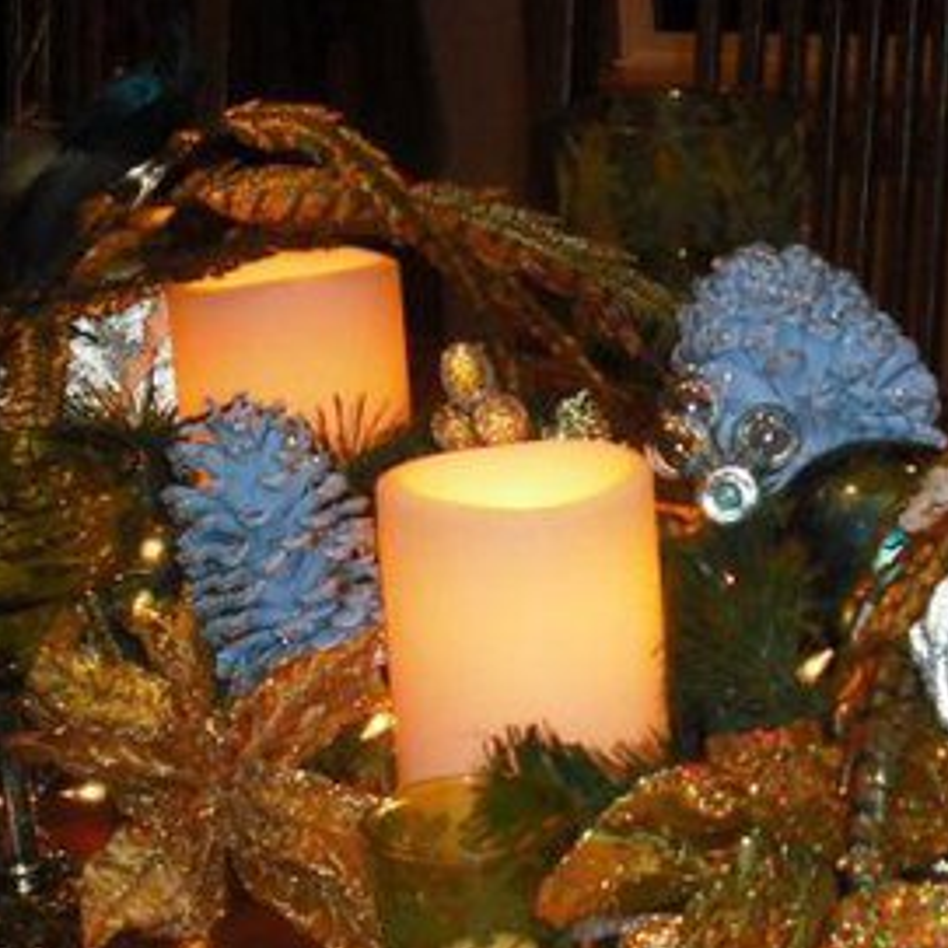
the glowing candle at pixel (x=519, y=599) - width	80mm
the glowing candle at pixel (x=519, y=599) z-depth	1054mm
